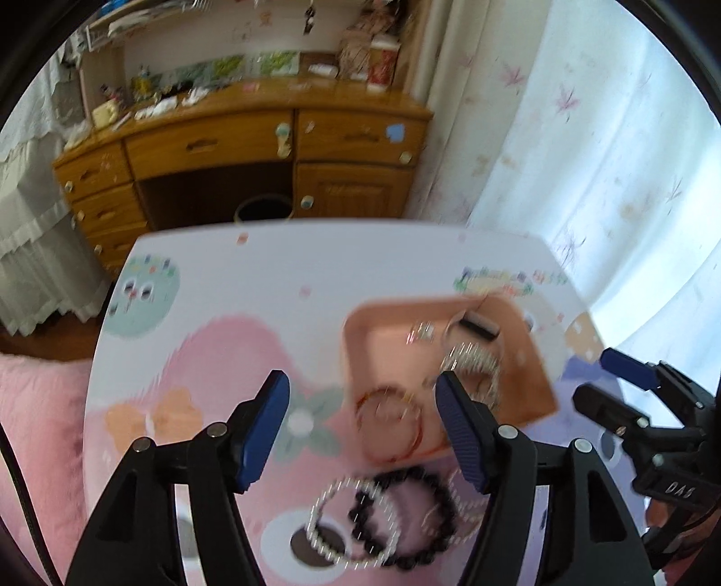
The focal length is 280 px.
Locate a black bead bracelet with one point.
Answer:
[406,519]

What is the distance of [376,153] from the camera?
2.146 feet

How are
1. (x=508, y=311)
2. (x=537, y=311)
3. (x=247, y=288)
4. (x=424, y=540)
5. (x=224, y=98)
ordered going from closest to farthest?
(x=424, y=540) < (x=508, y=311) < (x=247, y=288) < (x=537, y=311) < (x=224, y=98)

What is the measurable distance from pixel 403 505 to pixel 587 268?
41.8 cm

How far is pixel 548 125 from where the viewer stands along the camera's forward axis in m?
0.290

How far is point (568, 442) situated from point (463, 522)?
15.1 centimetres

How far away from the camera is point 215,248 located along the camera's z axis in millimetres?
294

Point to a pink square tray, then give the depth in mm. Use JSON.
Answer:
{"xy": [361, 338], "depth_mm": 248}

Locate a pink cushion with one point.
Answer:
(36, 428)

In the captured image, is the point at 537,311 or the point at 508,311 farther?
the point at 537,311

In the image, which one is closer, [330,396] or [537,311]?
[330,396]

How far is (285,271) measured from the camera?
0.944 feet

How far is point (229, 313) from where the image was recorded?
0.250 metres

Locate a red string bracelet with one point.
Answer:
(390, 424)

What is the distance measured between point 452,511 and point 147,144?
2.981 ft

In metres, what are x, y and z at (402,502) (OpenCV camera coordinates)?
(0.034, 0.153, 0.174)

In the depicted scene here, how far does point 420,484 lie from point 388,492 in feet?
0.087

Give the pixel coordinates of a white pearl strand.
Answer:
(347, 523)

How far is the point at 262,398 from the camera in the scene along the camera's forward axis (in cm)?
9.1

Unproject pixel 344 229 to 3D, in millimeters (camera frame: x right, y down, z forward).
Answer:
(-19, -96, 339)

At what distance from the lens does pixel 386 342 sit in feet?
0.831

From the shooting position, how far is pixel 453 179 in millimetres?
551
